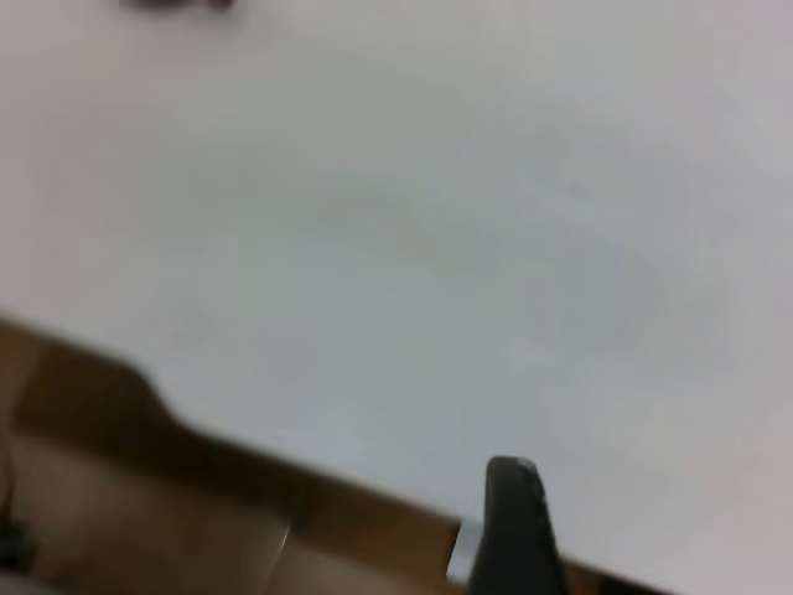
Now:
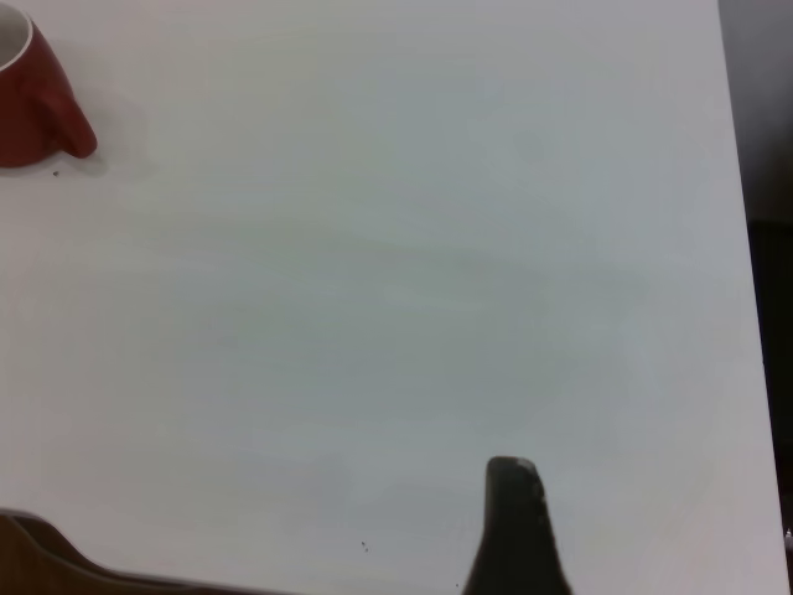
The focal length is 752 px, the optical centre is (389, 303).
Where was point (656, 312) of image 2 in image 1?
[772, 271]
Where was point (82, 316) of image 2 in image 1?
[197, 174]
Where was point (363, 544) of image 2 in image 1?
[430, 442]
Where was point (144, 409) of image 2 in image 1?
[245, 276]
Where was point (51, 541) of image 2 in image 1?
[148, 382]
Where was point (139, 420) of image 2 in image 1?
[239, 286]
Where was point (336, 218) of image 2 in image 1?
[458, 115]
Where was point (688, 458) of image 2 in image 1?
[769, 423]
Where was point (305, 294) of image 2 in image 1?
[414, 189]
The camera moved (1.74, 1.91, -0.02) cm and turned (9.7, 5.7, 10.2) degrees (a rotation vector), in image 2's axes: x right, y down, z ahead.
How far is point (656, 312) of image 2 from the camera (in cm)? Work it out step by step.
In image 1: (772, 271)
Lens distortion: small
Corrected for the turn = (772, 271) rotated by (-9.7, -5.7, -10.2) degrees = (682, 339)
Parallax in y = 339 - 312 = 27 px
Pixels from centre = 339 - 303 = 36 px
Depth = (focal length * move down - pixels from centre * move ahead) / parallax = (752 * 1.91 - 36 * (-0.02)) / 27 = (1436.32 - (-0.72)) / 27 = 1437.04 / 27 = 53.2 cm
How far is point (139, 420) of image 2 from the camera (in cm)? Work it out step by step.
In image 1: (239, 286)
Lens distortion: small
Corrected for the turn = (239, 286) rotated by (-9.7, -5.7, -10.2) degrees = (168, 450)
Parallax in y = 450 - 420 = 30 px
Pixels from centre = 450 - 303 = 147 px
Depth = (focal length * move down - pixels from centre * move ahead) / parallax = (752 * 1.91 - 147 * (-0.02)) / 30 = (1436.32 - (-2.94)) / 30 = 1439.26 / 30 = 48.0 cm
